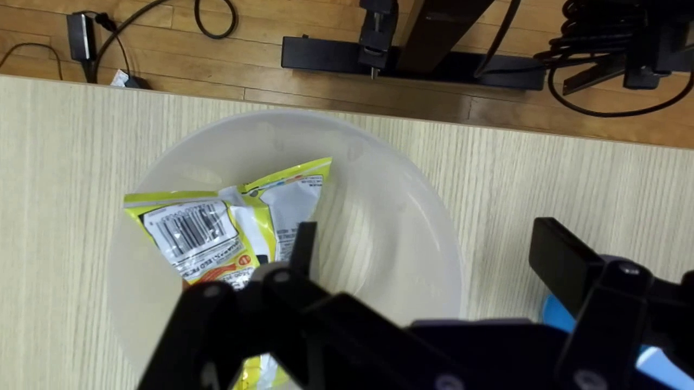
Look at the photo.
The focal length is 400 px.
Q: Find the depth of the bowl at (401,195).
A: 29.7 cm
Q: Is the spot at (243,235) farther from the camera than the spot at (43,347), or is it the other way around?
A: the spot at (43,347)
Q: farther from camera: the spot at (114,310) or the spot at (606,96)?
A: the spot at (606,96)
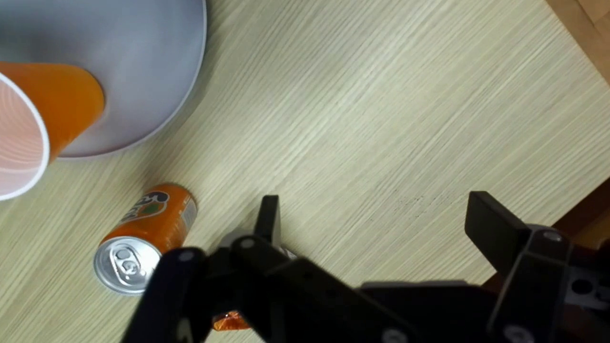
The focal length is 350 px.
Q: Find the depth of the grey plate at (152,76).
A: 32.0 cm
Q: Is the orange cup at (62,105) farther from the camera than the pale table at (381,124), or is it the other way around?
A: the pale table
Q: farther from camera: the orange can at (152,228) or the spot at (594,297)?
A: the orange can at (152,228)
